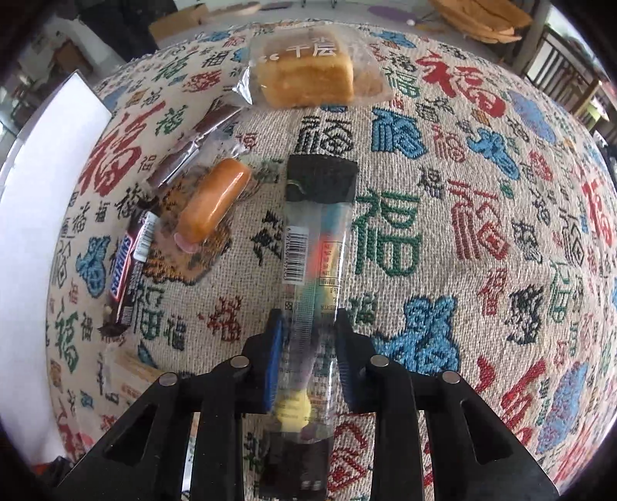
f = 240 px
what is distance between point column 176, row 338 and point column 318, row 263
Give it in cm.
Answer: Approximately 10.1 centimetres
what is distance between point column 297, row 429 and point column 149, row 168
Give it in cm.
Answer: Approximately 22.1 centimetres
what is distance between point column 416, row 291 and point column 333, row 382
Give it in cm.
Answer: Approximately 6.9 centimetres
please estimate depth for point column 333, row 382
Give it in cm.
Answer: Approximately 11.2 centimetres
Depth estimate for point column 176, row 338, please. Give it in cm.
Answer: Approximately 12.8 centimetres
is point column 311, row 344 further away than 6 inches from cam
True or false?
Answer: False
